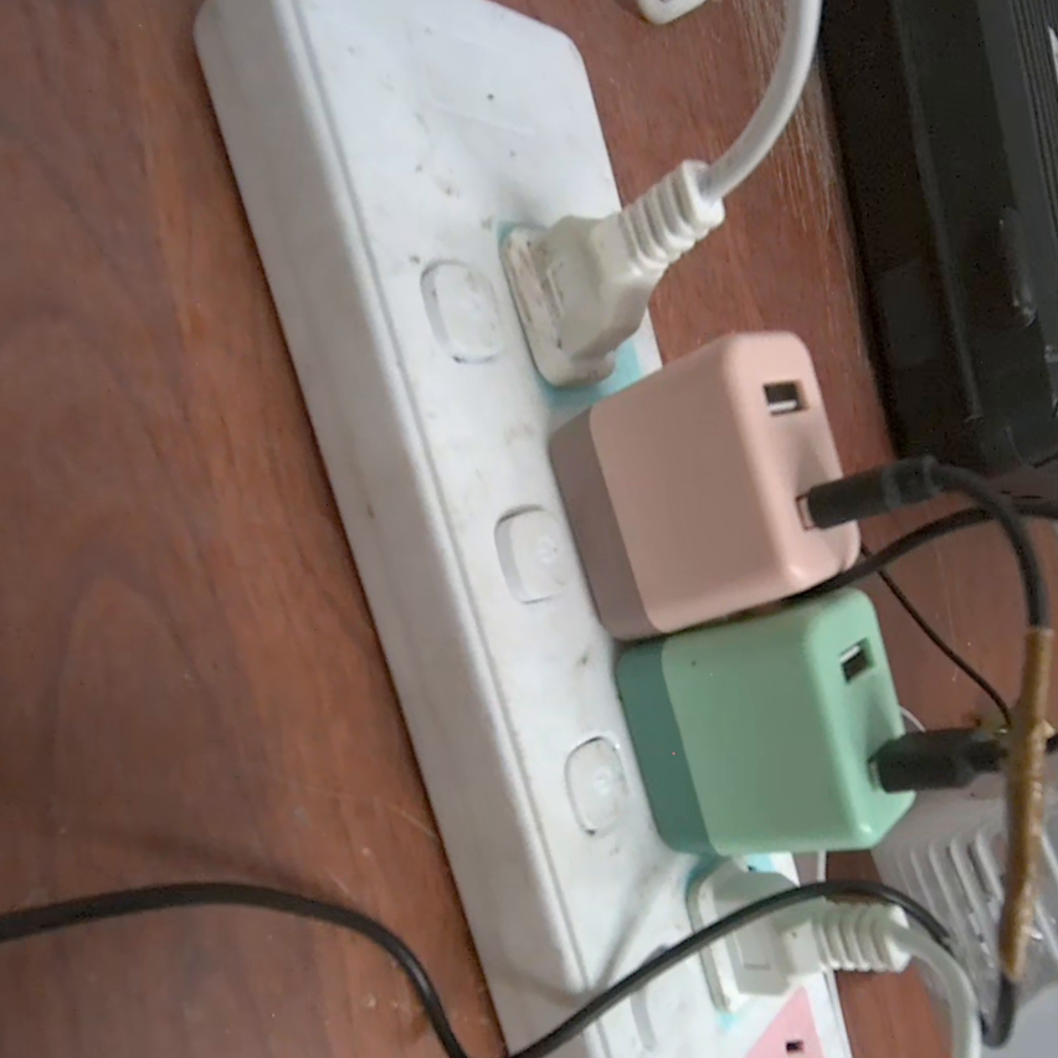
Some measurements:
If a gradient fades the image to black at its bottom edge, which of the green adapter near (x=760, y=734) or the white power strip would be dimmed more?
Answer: the green adapter
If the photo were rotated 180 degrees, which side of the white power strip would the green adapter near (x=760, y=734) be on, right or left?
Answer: left
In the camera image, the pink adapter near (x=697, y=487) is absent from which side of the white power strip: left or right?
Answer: left
